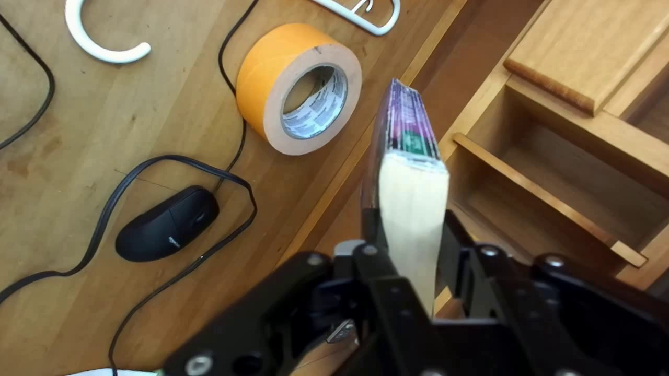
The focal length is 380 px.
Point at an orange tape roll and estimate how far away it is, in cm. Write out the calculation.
Pixel: (277, 73)
Opposite edges: (261, 137), (333, 38)
Size in the image = √((333 - 261)² + (137 - 38)²) = 122 px
True size ≈ 11.0 cm
Depth = focal length · true size / size in the image = 380 · 11.0 / 122 = 34.3 cm
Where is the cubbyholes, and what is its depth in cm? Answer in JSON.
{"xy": [544, 195], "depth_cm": 33.1}
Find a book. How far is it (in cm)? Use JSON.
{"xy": [413, 193], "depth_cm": 16.5}
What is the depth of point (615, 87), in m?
0.281
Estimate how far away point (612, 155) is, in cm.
33.7
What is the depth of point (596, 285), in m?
0.107
